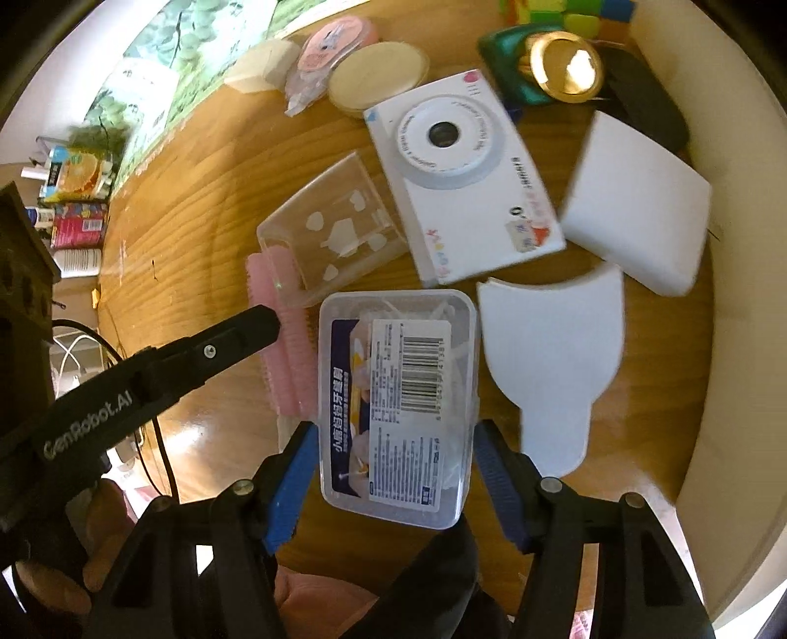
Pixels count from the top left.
> Suppose the camera sits at the origin with axes x right, y down, z forward. Where, in mm, is the barcode label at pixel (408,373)?
3, 9, 102
